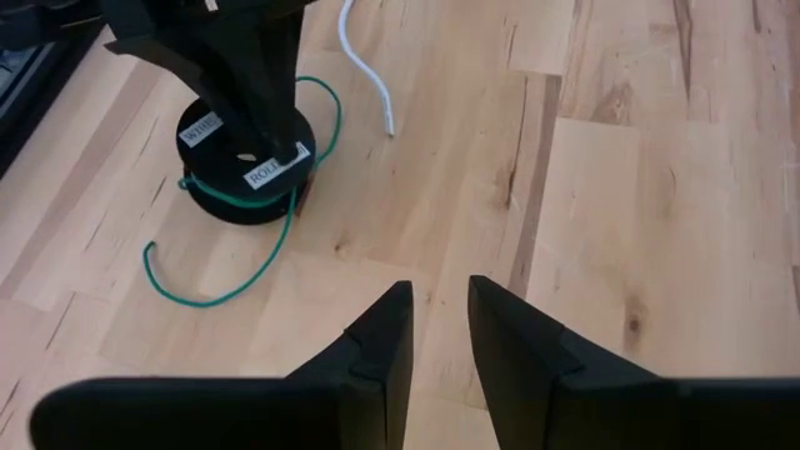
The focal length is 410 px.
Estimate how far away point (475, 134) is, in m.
0.237
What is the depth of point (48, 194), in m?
0.262
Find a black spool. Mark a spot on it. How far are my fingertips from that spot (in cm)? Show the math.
Where the fingertips would meet: at (440, 299), depth ≈ 11.0 cm
Black spool: at (220, 166), depth ≈ 20.2 cm
Ahead = object depth − fingertip depth = 20.2 − 11.0 = 9.2 cm
Right of the fingertips ≈ -10.1 cm
Down from the fingertips ≈ -5.0 cm
Distance = √(ahead² + right² + down²) = √(9.2² + (-10.1)² + (-5.0)²) = 14.5 cm
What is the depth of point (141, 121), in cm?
27.6
